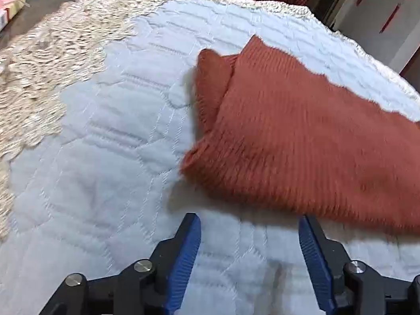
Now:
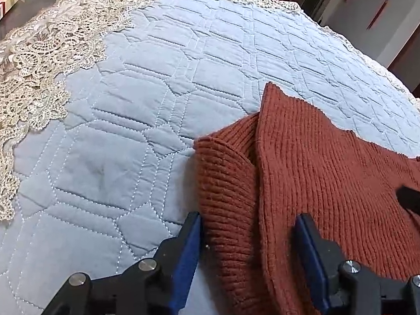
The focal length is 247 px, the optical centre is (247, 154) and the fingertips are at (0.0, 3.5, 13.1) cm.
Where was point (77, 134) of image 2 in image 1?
[71, 150]
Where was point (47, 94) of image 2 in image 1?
[44, 106]
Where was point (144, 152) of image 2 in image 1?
[137, 170]
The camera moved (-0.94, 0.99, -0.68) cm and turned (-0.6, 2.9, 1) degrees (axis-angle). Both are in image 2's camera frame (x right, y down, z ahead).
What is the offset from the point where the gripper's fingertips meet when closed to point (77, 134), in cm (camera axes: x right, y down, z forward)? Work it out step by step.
Same point in image 1: (71, 150)
Lens distortion: too large to triangulate
Depth ~ 12.0 cm
Right of the camera ~ -10.0 cm
Down from the camera ~ -1.2 cm
Offset = (right, down, depth) - fingertips = (-10.0, -1.2, 12.0) - (0.0, 3.5, 13.1) = (-10.0, -4.7, -1.1) cm
Is that point where the fingertips would close? no
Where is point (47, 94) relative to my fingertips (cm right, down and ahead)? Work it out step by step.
Same point in image 1: (44, 106)
Lens distortion: too large to triangulate
Depth ~ 12.7 cm
Right of the camera ~ -14.1 cm
Down from the camera ~ -4.3 cm
Offset = (right, down, depth) - fingertips = (-14.1, -4.3, 12.7) - (0.0, 3.5, 13.1) = (-14.1, -7.8, -0.4) cm
Is that point where the fingertips would close? no
